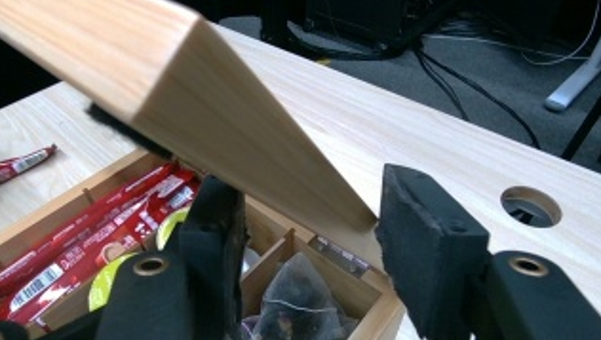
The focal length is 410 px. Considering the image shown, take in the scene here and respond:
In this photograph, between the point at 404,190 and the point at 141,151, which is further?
the point at 141,151

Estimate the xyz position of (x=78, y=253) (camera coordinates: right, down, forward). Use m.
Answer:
(-0.142, 0.054, 0.256)

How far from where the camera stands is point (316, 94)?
0.515m

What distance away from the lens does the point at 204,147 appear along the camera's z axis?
0.176ft

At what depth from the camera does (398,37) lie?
68.74 inches

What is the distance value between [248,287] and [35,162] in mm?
308

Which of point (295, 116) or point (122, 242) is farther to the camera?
point (295, 116)

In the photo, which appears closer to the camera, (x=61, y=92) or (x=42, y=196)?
(x=42, y=196)

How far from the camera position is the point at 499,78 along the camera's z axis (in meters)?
1.701

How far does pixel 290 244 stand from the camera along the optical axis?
0.265 metres

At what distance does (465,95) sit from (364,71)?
406mm

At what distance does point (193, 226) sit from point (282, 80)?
18.99 inches

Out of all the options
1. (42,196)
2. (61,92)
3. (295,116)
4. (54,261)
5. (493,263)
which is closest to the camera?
(493,263)

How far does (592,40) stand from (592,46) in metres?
0.023

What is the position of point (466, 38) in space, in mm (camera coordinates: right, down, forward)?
(768, -609, 1954)

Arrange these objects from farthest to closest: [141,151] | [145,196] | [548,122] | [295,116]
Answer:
[548,122] → [295,116] → [141,151] → [145,196]

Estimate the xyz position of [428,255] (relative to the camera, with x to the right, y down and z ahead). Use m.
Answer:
(0.023, 0.016, 0.077)

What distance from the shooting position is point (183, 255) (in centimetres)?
7.2

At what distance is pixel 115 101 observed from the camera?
44 mm

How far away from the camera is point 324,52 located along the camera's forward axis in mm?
1795

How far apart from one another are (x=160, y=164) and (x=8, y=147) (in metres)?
0.238

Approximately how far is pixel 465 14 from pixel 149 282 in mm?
2357

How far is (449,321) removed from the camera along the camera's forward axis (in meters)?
0.079
